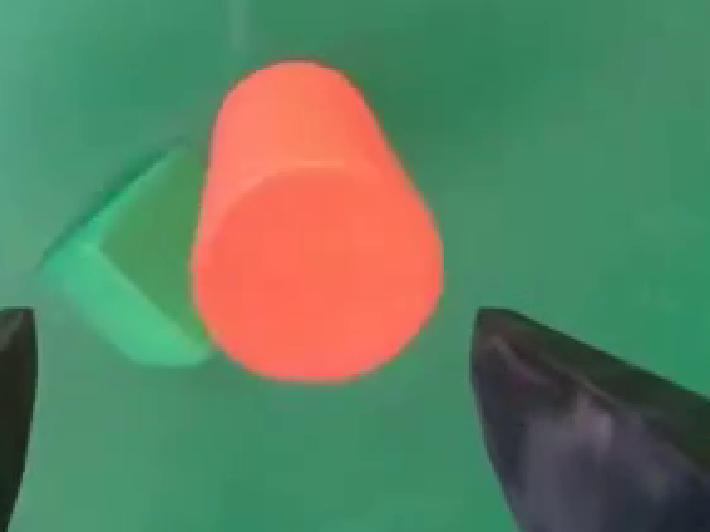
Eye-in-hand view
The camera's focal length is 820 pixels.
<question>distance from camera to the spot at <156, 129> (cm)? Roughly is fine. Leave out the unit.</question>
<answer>16</answer>
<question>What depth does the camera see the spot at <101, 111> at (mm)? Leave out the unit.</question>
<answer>155</answer>
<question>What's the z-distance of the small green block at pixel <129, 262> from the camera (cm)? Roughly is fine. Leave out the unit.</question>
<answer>16</answer>
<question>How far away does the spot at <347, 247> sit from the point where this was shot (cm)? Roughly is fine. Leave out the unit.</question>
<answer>11</answer>
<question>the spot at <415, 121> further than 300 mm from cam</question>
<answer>no</answer>
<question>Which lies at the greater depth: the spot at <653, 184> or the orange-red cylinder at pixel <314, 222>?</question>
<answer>spot at <653, 184></answer>
